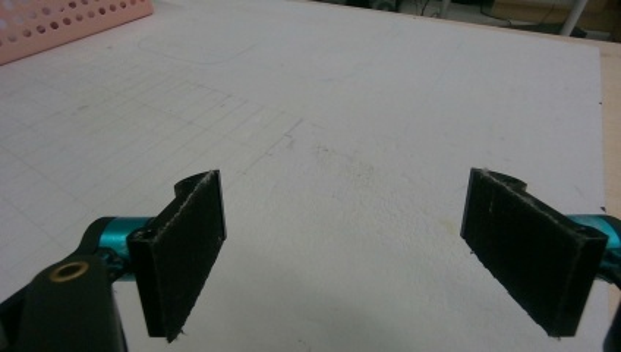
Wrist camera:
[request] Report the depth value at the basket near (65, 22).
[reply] 0.390 metres
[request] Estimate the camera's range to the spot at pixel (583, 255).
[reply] 0.062 metres
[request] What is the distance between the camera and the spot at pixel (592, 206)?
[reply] 0.181 metres
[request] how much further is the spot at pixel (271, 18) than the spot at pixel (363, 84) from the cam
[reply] 0.146 metres
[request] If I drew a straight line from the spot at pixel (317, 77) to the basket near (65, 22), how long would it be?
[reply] 0.336 metres
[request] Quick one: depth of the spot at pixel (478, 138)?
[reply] 0.226 metres
